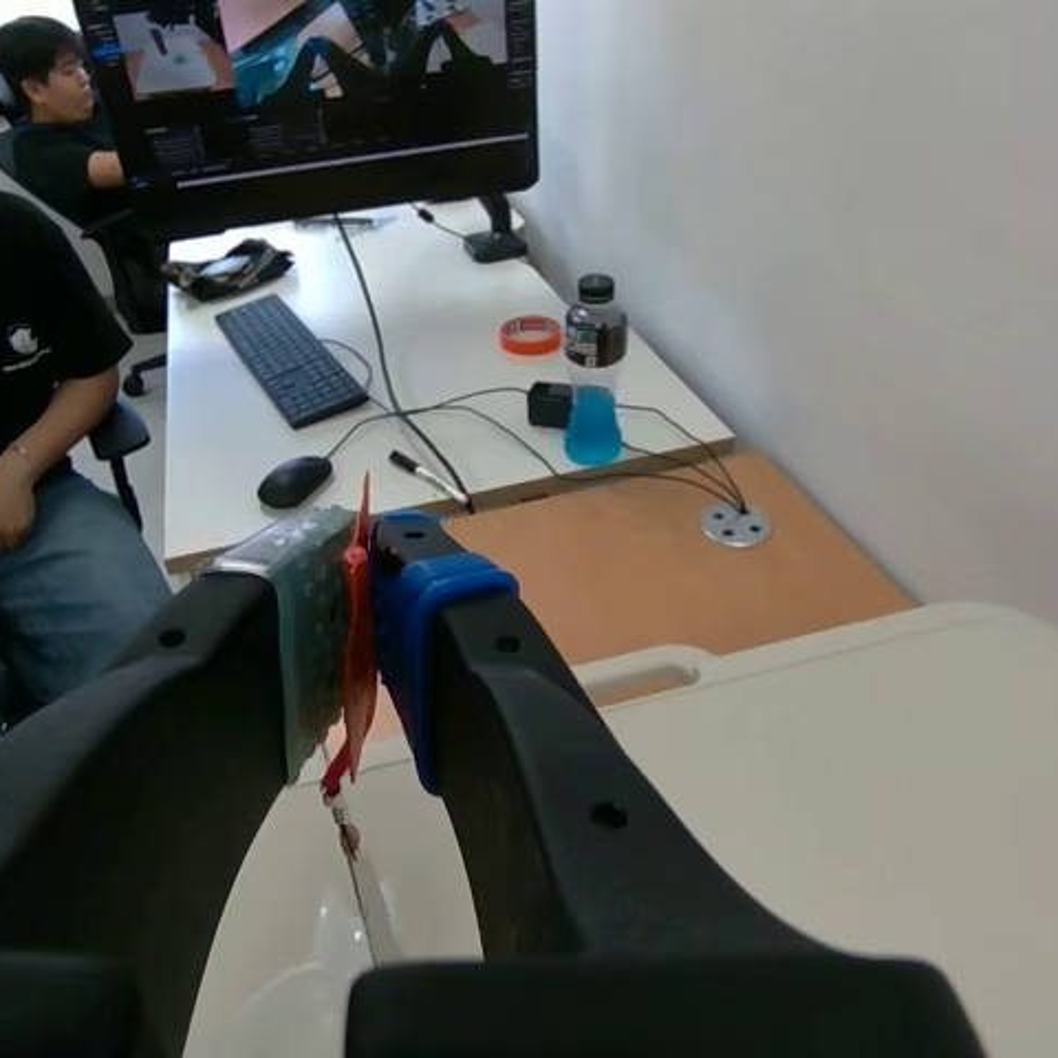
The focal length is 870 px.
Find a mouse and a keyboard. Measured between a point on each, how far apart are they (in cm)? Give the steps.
Mouse: at (296, 479), depth ≈ 101.5 cm
Keyboard: at (307, 384), depth ≈ 120.7 cm
Gap across the image ≈ 14.3 cm
Depth gap = 120.7 - 101.5 = 19.2 cm
Total distance = √(gap across the image² + depth gap²) = √(14.3² + 19.2²) = 23.9 cm
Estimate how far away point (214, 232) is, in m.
1.274
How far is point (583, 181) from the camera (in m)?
1.388
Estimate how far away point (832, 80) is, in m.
0.788
